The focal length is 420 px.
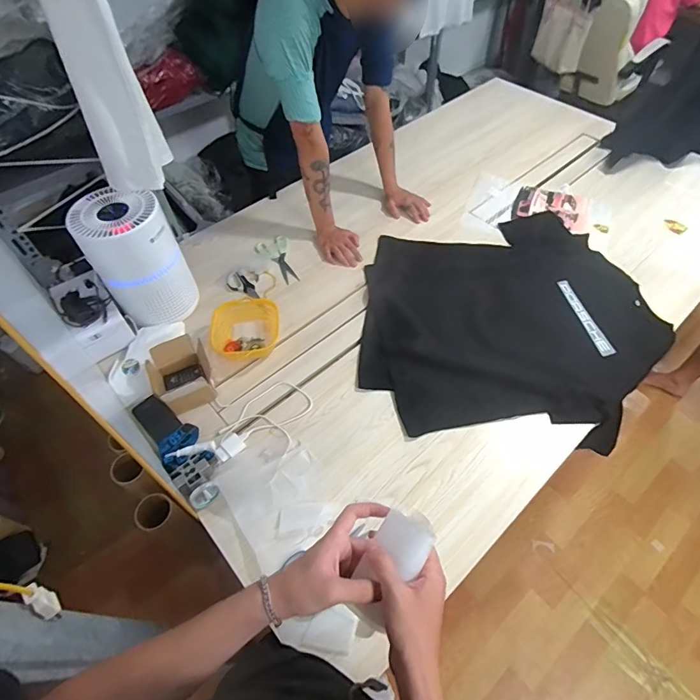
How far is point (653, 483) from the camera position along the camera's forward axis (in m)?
1.68

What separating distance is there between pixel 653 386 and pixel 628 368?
108.6 centimetres

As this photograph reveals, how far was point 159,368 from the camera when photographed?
3.250ft

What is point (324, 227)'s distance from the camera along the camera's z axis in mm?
1324

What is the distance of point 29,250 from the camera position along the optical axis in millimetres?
1106

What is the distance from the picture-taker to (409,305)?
116.7 centimetres

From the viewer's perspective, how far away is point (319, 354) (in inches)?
42.84

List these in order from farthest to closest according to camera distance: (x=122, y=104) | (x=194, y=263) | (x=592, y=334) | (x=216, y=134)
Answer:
(x=216, y=134) → (x=194, y=263) → (x=592, y=334) → (x=122, y=104)

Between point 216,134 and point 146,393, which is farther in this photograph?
point 216,134

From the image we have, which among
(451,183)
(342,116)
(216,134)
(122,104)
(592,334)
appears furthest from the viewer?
(342,116)

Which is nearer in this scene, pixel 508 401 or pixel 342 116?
pixel 508 401

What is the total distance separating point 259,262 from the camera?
1.25 meters

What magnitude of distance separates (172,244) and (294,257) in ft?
1.26

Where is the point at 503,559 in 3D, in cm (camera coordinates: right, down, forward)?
(53.7, 73.0, 147.9)

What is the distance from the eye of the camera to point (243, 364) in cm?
105.6

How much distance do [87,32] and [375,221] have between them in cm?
84.4

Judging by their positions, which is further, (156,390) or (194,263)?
(194,263)

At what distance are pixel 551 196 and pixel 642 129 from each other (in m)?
0.47

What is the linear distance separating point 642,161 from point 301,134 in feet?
4.32

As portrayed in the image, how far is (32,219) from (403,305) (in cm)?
96.4

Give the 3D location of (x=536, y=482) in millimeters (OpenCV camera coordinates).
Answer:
(390, 276, 886)

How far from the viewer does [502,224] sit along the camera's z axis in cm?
136.0

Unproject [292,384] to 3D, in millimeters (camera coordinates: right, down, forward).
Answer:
(-140, 85, 1033)
